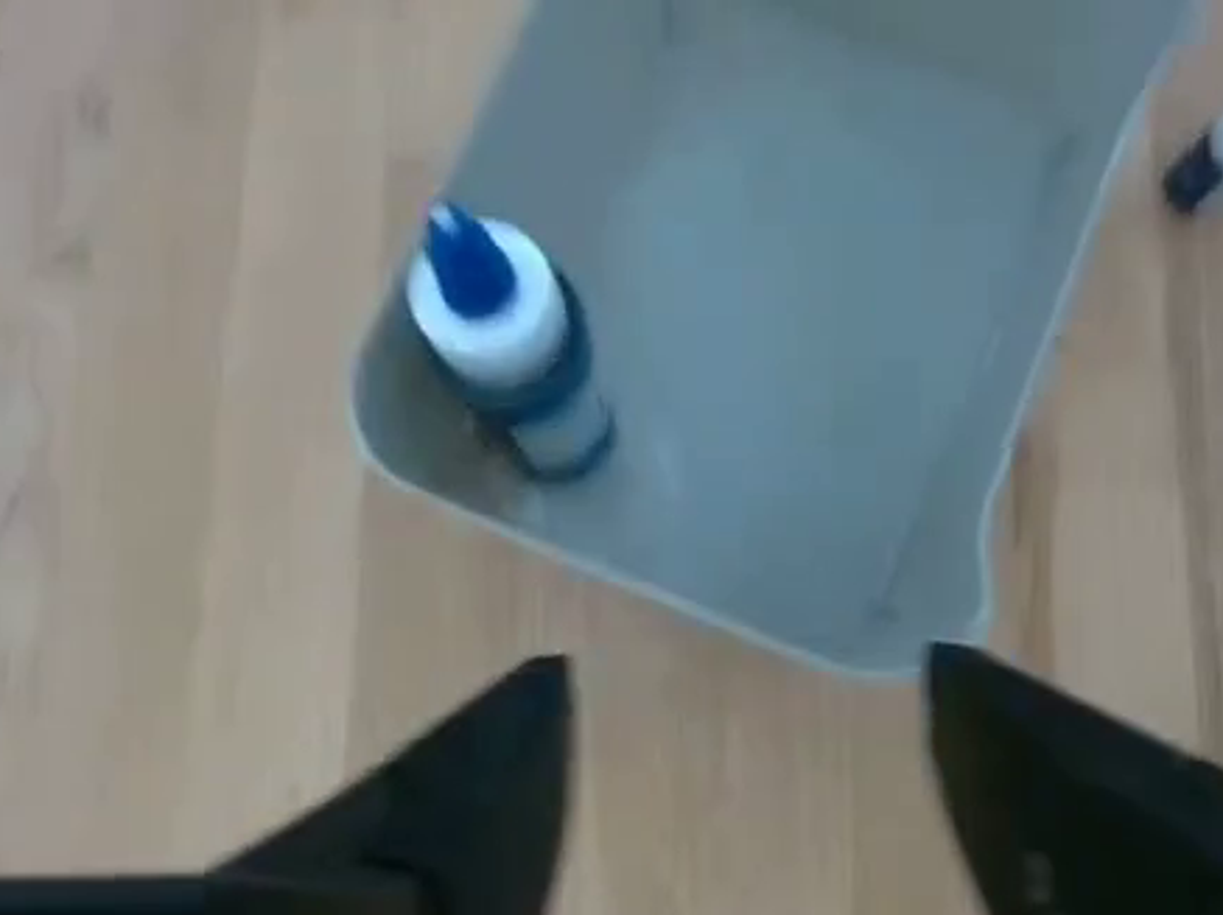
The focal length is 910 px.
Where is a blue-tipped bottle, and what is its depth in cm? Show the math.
Pixel: (493, 303)
Edge pixels: (448, 377), (576, 302)
Span in the image = sqrt((576 - 448)^2 + (377 - 302)^2) = 148 px
Actual span: about 3.0 cm
Depth = focal length * actual span / span in the image = 910 * 3.0 / 148 = 18.4 cm
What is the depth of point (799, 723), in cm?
25.0
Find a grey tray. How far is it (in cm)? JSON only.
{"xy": [799, 172], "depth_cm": 27.4}
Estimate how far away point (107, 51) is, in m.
0.294
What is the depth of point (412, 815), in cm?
6.6
